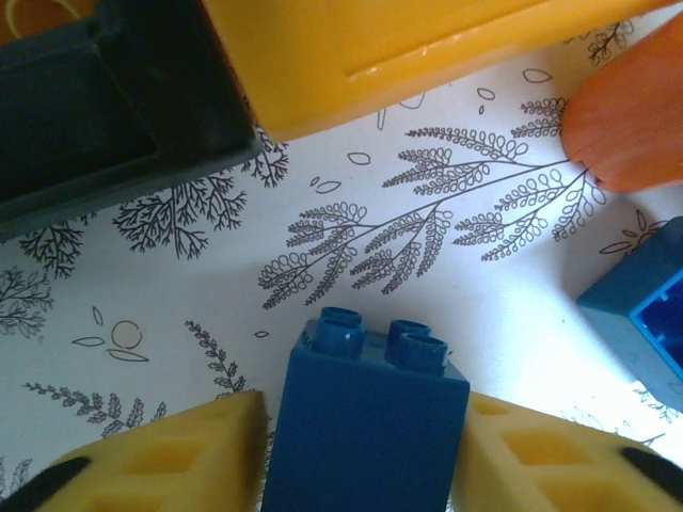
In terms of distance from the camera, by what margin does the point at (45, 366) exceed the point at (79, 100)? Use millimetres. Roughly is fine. 41 mm
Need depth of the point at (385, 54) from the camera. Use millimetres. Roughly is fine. 65 mm
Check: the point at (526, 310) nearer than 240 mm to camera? yes
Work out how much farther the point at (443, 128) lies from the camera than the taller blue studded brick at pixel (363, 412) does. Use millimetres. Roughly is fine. 30 mm
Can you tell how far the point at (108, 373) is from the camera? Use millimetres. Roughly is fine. 102 mm
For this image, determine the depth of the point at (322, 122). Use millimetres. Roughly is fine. 71 mm
